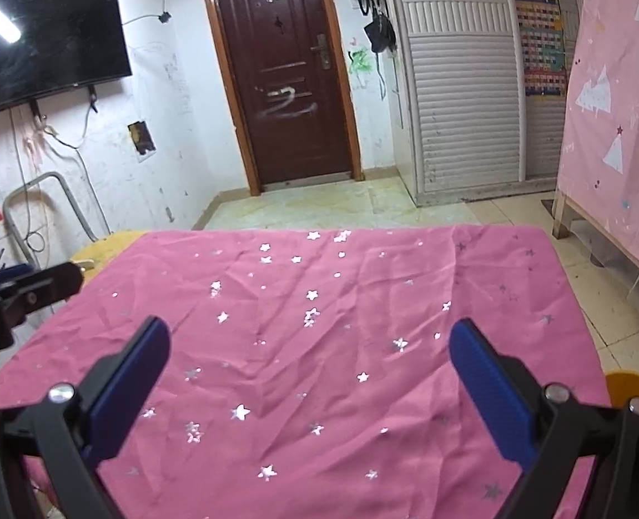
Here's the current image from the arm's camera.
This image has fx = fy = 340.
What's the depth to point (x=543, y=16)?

roughly 1.35 m

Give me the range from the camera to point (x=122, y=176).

roughly 1.46 m

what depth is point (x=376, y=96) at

roughly 2.25 m

